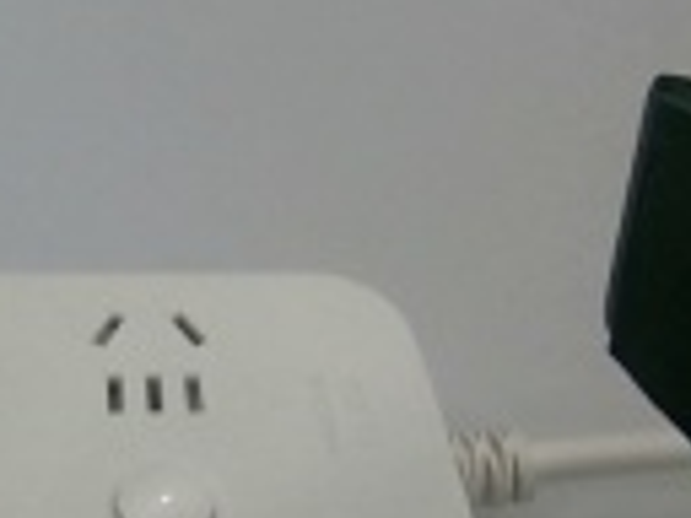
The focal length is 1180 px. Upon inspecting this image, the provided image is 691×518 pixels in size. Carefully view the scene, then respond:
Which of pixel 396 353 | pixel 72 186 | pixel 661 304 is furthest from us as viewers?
pixel 72 186

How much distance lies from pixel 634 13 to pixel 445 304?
15.2cm

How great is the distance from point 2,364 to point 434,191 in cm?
13.4

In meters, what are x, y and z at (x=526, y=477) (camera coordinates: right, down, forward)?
(0.028, 0.036, 0.207)

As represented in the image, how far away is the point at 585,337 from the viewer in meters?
0.27

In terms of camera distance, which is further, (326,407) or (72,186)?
(72,186)

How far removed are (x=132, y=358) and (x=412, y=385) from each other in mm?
47

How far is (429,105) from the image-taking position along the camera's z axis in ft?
1.05

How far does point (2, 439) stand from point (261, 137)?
14.0 centimetres

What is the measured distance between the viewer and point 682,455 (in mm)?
216

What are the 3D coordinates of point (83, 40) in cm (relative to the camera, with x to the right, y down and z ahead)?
(-7.4, -6.2, 32.3)

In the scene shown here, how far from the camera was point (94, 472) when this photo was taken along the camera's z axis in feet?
0.58

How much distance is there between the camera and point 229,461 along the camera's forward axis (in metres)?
0.18

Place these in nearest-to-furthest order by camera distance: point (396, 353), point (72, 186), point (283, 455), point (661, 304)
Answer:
1. point (661, 304)
2. point (283, 455)
3. point (396, 353)
4. point (72, 186)

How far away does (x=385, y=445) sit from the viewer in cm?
19.3

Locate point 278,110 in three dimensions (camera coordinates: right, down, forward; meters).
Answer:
(-0.018, -0.039, 0.310)

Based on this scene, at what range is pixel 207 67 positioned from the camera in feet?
1.06

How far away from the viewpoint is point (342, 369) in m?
0.20

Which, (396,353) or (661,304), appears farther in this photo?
(396,353)

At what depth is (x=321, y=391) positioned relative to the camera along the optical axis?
0.20 metres

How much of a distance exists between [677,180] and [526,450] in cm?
11.4

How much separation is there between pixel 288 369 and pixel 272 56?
150 mm
